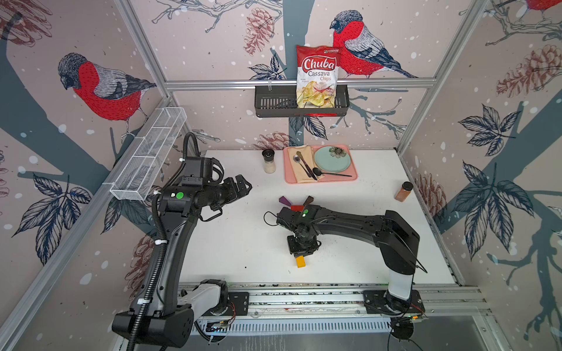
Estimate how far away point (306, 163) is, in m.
1.163
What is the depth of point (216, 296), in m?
0.621
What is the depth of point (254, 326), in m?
0.711
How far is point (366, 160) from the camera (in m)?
1.183
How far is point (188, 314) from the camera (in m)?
0.431
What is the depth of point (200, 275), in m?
0.809
